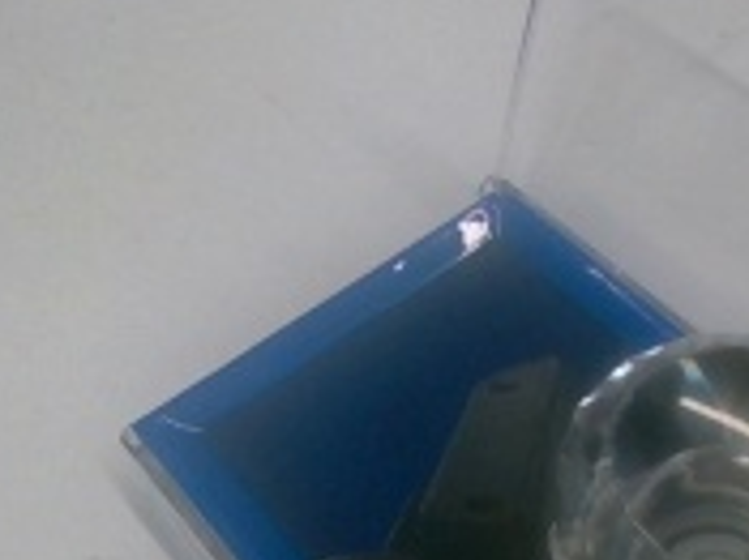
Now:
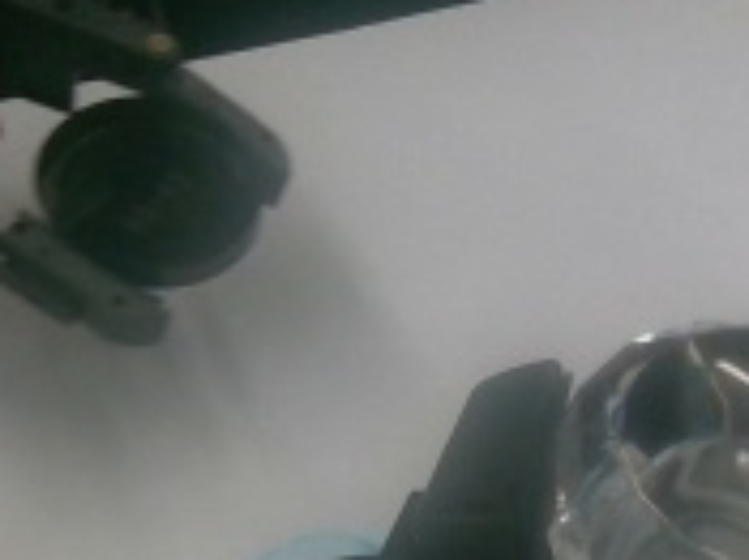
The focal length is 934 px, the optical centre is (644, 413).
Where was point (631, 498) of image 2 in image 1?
moved
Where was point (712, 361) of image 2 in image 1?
moved
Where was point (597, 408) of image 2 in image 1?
moved
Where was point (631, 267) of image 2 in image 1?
[204, 82]
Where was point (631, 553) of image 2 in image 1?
moved
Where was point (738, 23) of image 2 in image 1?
out of view
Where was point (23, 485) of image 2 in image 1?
out of view
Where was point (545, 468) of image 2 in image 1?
on the gripper
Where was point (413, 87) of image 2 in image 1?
out of view
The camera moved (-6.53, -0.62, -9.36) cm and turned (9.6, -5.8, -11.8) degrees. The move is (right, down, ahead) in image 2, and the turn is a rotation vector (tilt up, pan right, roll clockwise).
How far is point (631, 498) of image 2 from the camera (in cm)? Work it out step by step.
Match in image 1: it moved, so can't triangulate
Estimated depth: about 8.3 cm
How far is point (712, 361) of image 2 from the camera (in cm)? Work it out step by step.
Match in image 1: it moved, so can't triangulate
Estimated depth: about 9.1 cm
